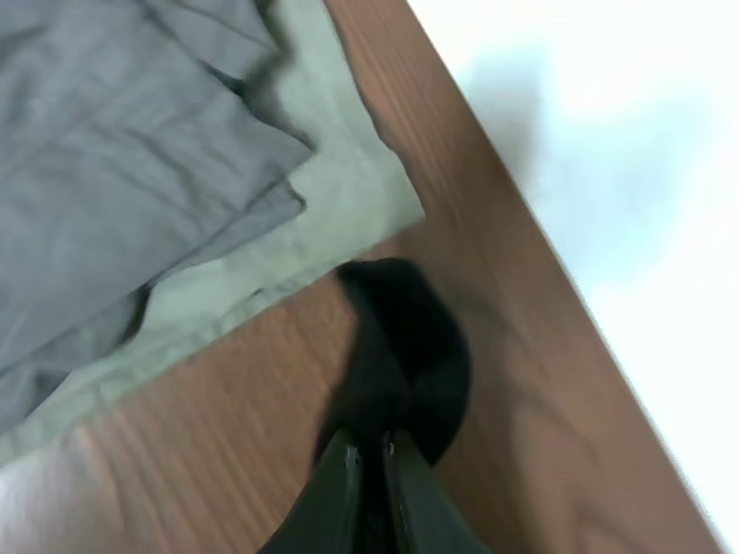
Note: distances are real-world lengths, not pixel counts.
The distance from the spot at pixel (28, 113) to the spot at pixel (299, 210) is 0.149 metres.
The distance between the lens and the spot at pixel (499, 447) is 0.365 metres.
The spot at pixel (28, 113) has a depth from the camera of 0.258 metres.
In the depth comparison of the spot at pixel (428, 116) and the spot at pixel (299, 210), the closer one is the spot at pixel (299, 210).
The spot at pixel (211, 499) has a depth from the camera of 0.296 metres.
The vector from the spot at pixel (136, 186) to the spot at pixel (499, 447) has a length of 0.297 metres.
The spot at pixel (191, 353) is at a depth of 0.298 metres.
